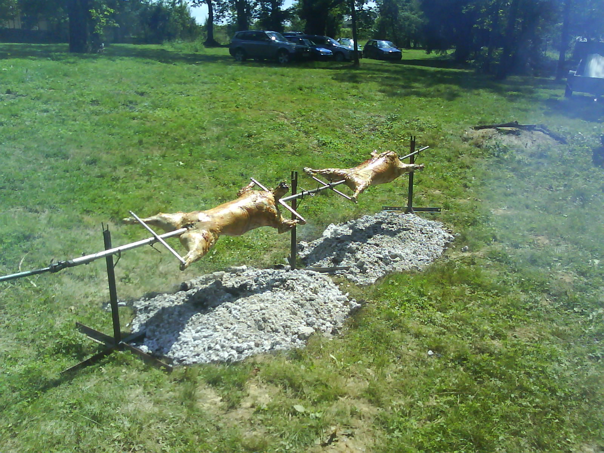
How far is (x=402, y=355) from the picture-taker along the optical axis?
479cm

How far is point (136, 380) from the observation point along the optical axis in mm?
4223

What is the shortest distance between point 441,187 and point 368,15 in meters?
24.6

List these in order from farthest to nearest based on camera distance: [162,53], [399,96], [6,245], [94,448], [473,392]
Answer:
[162,53]
[399,96]
[6,245]
[473,392]
[94,448]

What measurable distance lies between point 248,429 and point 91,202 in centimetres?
547

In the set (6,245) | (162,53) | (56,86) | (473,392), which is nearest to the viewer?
(473,392)

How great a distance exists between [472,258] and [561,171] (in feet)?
16.5

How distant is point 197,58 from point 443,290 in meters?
17.9

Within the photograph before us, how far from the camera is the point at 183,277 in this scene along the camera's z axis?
246 inches

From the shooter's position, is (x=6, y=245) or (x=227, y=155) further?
(x=227, y=155)

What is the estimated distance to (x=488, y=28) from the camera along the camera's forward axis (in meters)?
24.3

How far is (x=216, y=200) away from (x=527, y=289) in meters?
4.89

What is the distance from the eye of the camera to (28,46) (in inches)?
798

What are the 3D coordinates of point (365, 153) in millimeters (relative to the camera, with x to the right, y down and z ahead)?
(1408, -1609, 11758)

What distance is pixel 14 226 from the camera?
6941mm

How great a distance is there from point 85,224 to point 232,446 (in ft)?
15.8

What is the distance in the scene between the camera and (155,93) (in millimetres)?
13312

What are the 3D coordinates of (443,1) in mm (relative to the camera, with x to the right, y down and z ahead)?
(7460, -11883, 28031)

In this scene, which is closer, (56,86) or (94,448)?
(94,448)

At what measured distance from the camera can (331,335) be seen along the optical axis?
16.8 feet

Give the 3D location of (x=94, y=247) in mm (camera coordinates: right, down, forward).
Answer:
(-2636, 261, 6738)

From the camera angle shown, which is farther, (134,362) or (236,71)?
(236,71)

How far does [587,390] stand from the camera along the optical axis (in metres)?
4.33
